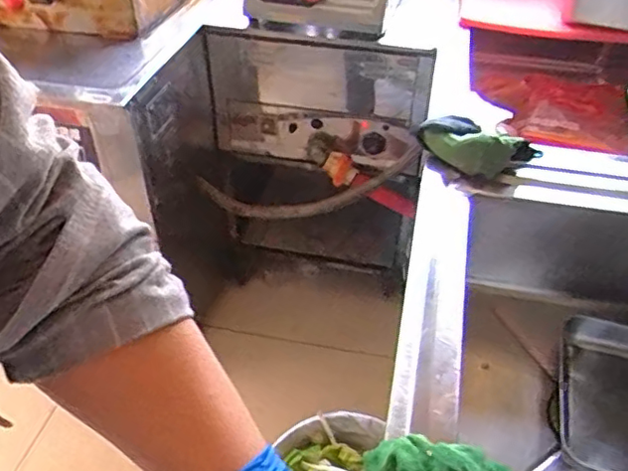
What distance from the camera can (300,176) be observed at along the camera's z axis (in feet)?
5.176

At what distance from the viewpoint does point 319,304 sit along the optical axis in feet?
5.916

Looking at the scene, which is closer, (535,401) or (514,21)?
(535,401)

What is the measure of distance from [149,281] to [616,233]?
77.6 centimetres

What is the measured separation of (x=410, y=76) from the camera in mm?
1366

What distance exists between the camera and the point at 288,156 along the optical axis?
62.51 inches

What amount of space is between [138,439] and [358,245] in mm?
1502

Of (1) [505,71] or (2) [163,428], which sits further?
(1) [505,71]

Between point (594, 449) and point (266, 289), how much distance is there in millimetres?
1182

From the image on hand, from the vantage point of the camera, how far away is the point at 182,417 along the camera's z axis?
302 mm

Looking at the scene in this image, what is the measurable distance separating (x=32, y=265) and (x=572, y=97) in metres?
1.519

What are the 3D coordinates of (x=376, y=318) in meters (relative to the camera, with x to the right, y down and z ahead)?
(0.179, 0.238, 1.731)

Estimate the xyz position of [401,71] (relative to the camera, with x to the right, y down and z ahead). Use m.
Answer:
(0.201, -0.376, 1.376)

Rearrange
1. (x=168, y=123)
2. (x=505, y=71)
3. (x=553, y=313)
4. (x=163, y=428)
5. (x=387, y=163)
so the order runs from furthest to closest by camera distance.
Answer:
1. (x=505, y=71)
2. (x=387, y=163)
3. (x=168, y=123)
4. (x=553, y=313)
5. (x=163, y=428)

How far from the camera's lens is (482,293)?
3.201ft

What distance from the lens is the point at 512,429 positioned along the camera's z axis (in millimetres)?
827

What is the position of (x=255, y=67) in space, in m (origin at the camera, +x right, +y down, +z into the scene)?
(-0.146, -0.424, 1.520)

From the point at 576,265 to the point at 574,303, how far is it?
62mm

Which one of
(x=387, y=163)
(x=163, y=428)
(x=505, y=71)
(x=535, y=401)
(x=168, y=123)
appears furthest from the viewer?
(x=505, y=71)

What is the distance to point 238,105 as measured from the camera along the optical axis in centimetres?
162.3

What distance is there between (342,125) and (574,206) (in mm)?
754

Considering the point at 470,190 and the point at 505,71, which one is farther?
the point at 505,71

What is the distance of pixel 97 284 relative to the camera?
292 mm
